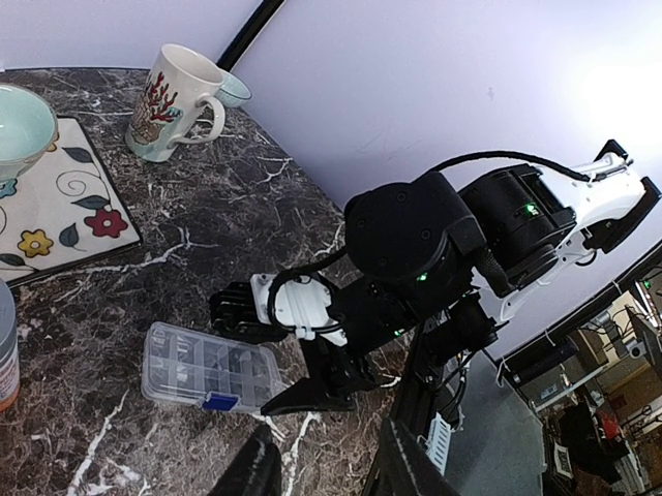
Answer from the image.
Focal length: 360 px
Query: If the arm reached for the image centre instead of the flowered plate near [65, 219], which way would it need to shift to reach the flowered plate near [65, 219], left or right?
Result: left
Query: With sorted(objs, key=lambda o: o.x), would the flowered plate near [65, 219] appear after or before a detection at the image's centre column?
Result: before
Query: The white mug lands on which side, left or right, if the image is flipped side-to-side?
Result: right
